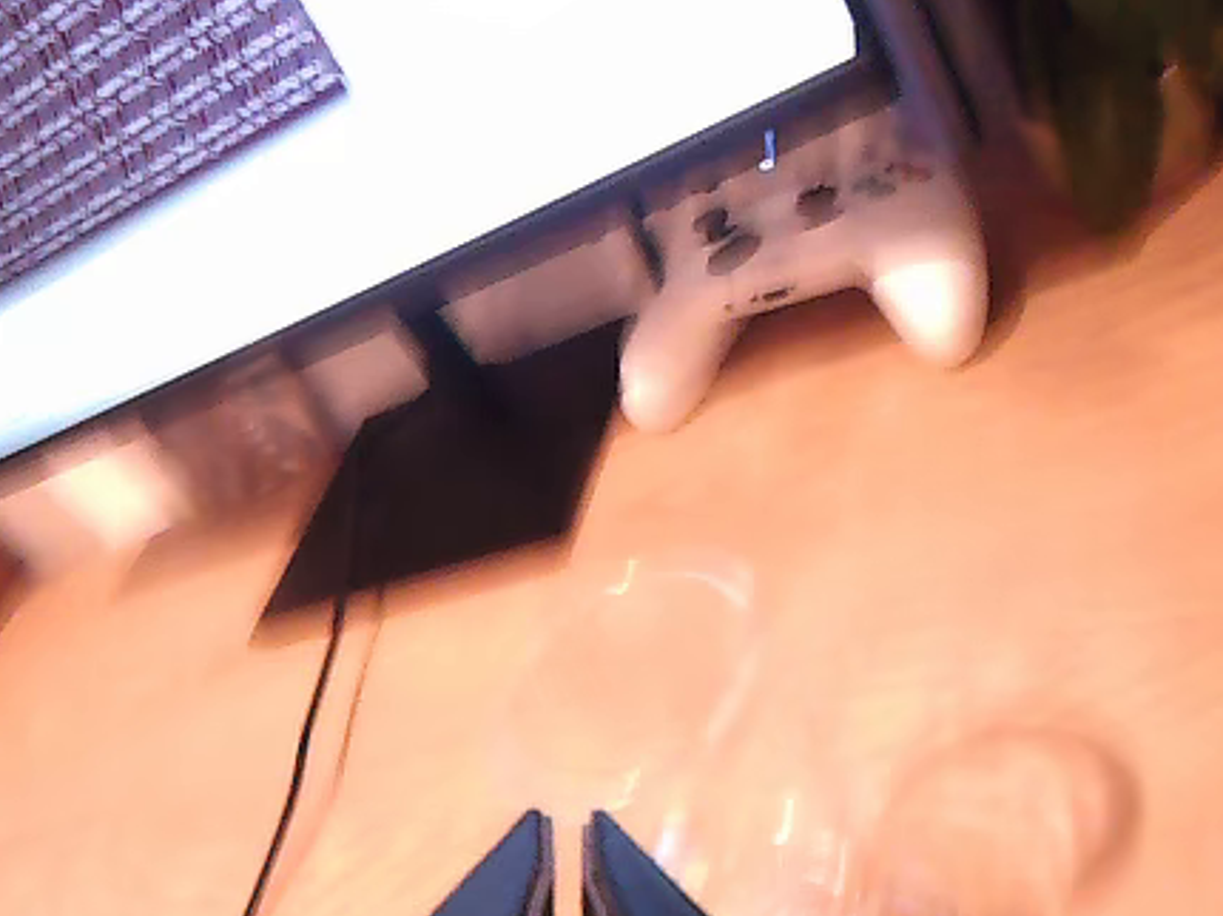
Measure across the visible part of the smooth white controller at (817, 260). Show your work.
Physical size ~ 13.8 cm
Edges: (653, 297), (978, 224)
Size in the image = sqrt((978 - 653)**2 + (297 - 224)**2) = 333 px
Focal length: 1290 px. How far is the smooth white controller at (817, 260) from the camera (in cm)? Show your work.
Distance from the camera = focal length * physical size / size in the image = 1290 * 13.8 / 333 = 53.5 cm
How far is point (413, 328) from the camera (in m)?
0.63
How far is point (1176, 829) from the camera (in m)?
0.30
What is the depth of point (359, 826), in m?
0.47
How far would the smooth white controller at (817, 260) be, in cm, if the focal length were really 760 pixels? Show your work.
Distance from the camera = focal length * physical size / size in the image = 760 * 13.8 / 333 = 31.5 cm
